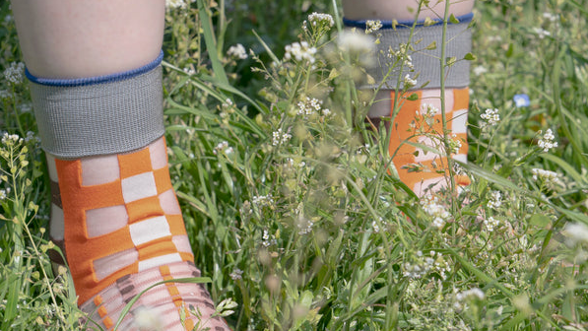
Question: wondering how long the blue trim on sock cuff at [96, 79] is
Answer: Judging from the image, the blue trim on sock cuff at [96, 79] is about 8.4cm long.

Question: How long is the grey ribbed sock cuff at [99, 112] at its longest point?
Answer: Tip to tip, the grey ribbed sock cuff at [99, 112] measures about 8.0cm.

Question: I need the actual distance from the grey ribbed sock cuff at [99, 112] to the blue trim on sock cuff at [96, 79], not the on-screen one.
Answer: The 3D distance between the grey ribbed sock cuff at [99, 112] and the blue trim on sock cuff at [96, 79] comes to 2.2cm.

